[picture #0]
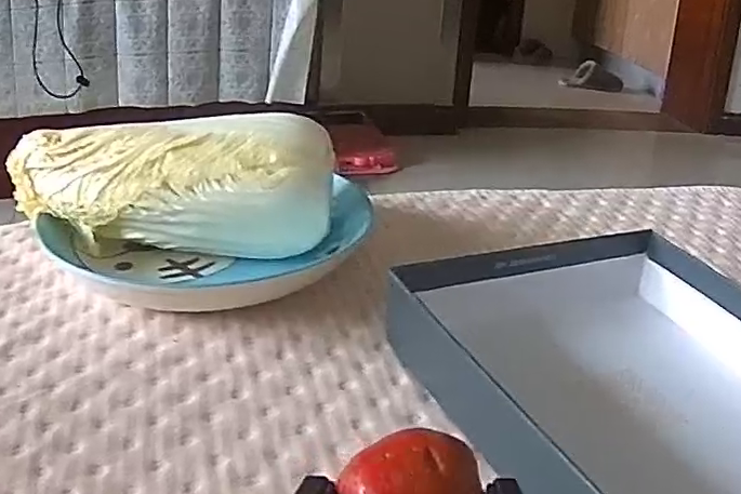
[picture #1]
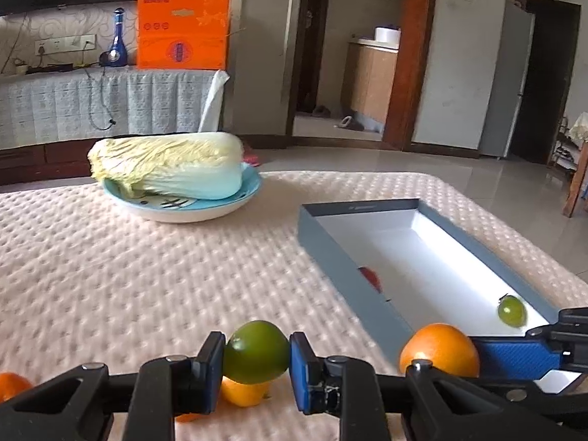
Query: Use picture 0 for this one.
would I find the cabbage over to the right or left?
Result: left
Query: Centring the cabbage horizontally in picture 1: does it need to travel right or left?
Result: right
